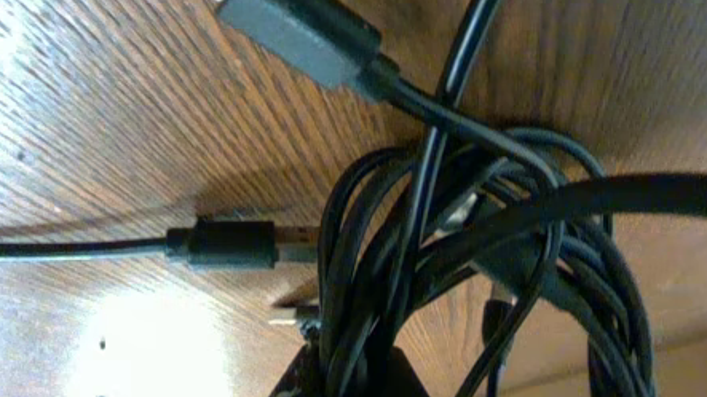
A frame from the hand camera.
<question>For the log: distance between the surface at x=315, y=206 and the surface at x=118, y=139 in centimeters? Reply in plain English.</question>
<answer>roughly 4.9 centimetres</answer>
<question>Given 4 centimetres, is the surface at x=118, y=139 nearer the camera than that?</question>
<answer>no</answer>
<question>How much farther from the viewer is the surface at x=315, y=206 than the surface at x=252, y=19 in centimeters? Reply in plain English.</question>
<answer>I'd say 6.3 centimetres.</answer>
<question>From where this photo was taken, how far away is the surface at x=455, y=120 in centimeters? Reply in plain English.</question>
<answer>Looks like 8.0 centimetres.</answer>
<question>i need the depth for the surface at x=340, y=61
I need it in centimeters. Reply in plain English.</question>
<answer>Roughly 6.5 centimetres from the viewpoint.</answer>
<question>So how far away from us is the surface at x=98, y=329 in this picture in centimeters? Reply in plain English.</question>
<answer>16.2 centimetres or so.</answer>
